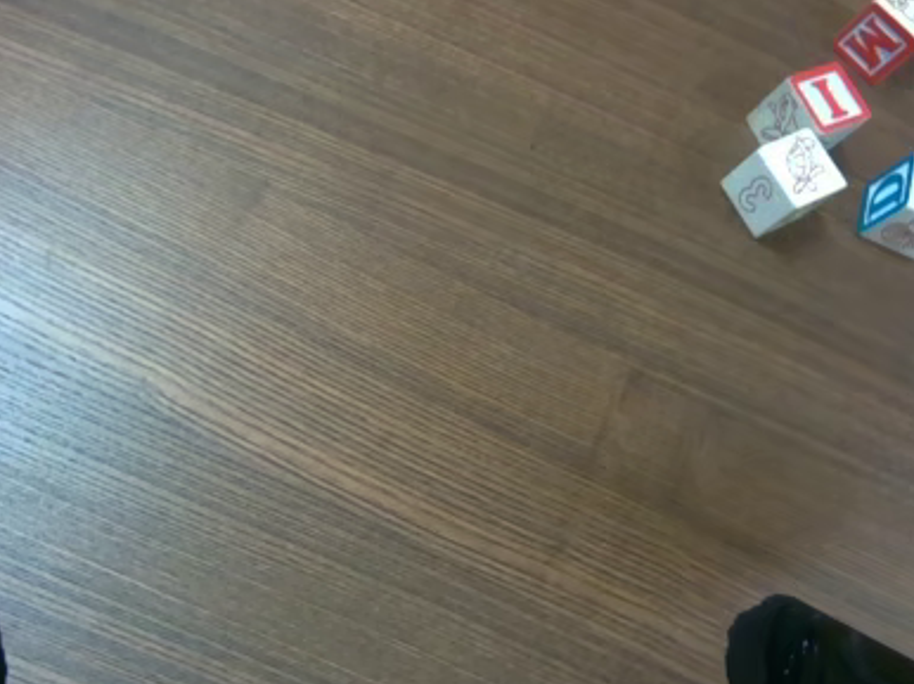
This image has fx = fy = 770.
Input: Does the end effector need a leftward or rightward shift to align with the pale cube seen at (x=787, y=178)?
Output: Right, no doubt.
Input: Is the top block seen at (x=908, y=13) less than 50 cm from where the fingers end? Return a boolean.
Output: True
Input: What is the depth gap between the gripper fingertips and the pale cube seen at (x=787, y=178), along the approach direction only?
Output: The pale cube seen at (x=787, y=178): 24.5 cm.
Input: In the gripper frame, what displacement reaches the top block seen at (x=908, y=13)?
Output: The gripper should go 24.2 cm right, 6.5 cm up and 31.6 cm forward.
